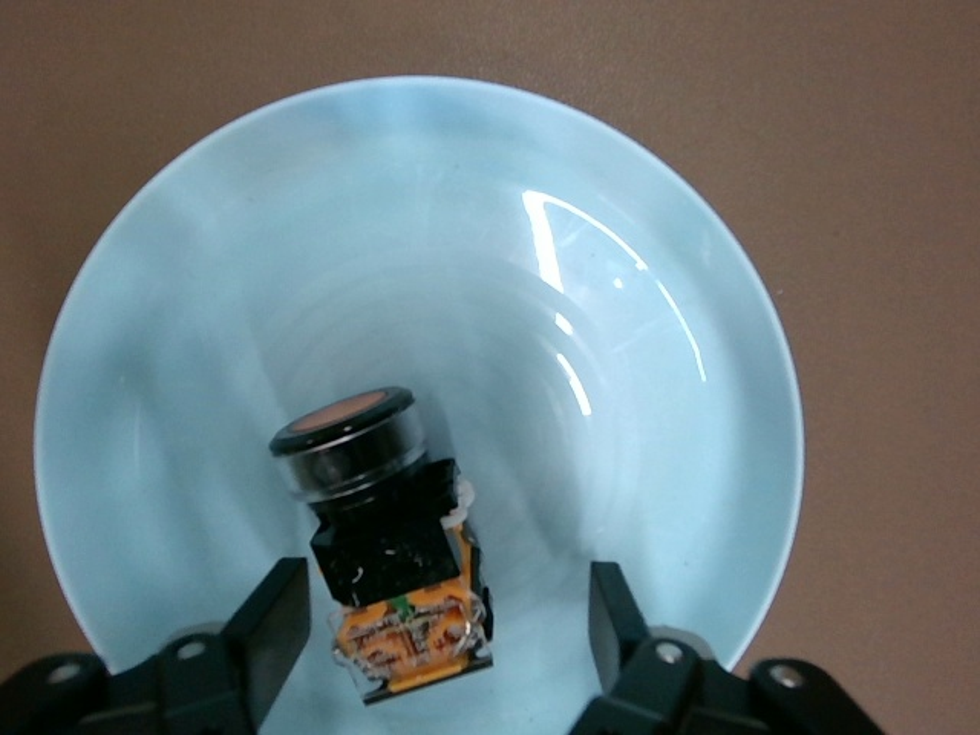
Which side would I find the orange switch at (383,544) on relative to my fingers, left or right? Left
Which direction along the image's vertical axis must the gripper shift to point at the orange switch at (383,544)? Up
